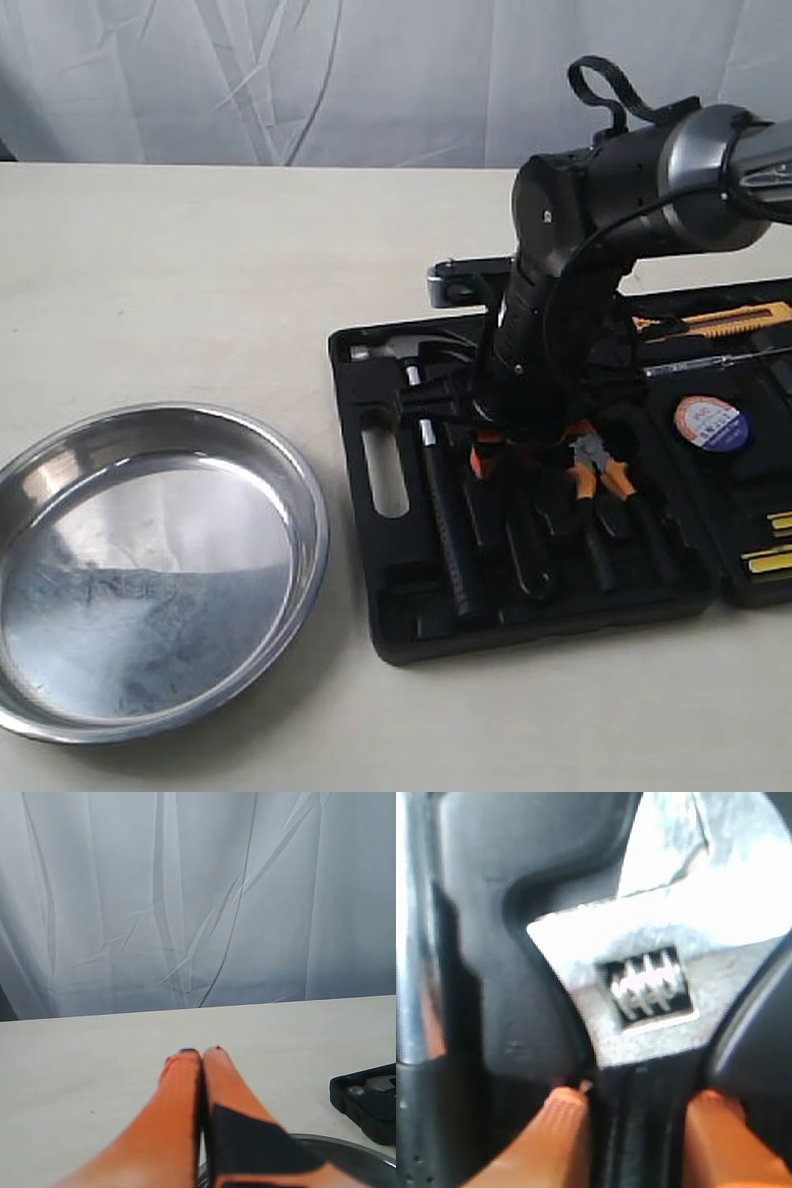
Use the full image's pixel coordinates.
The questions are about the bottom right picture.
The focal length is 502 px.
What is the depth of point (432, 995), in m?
0.10
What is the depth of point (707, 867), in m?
0.09
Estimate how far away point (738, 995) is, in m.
0.10
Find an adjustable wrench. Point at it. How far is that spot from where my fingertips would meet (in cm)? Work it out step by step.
Where the fingertips would meet: pixel (637, 1113), depth ≈ 12.0 cm
Adjustable wrench: pixel (661, 951), depth ≈ 9.4 cm
Ahead = object depth - fingertip depth = 9.4 - 12.0 = -2.6 cm
Right of the fingertips ≈ 0.5 cm
Down from the fingertips ≈ -3.7 cm
Straight-line distance = √(ahead² + right² + down²) = √((-2.6)² + 0.5² + (-3.7)²) = 4.5 cm
